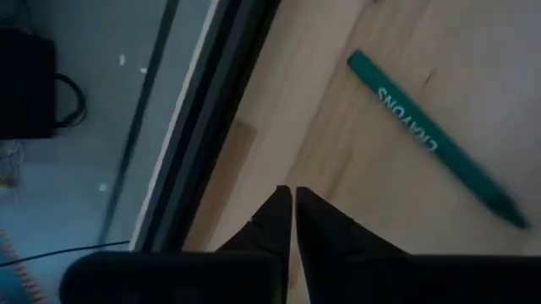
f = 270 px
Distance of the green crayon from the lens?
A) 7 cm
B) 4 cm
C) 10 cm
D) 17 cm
C)

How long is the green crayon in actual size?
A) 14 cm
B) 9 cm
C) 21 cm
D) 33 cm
B)

